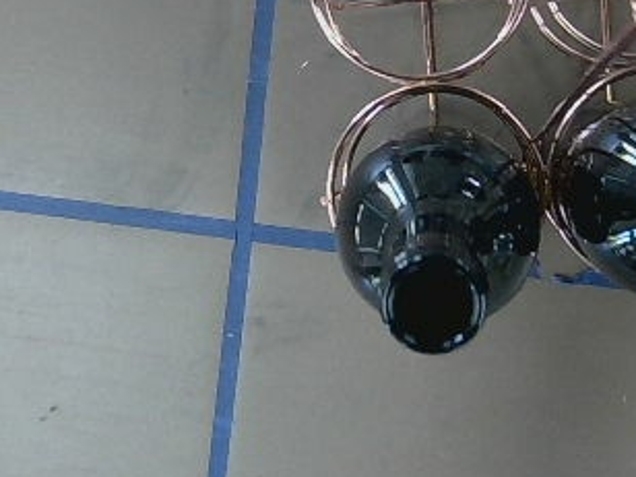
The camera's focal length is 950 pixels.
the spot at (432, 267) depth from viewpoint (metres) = 0.23
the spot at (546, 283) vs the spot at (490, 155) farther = spot at (546, 283)
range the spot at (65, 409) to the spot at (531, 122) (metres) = 0.29
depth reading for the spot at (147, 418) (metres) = 0.52
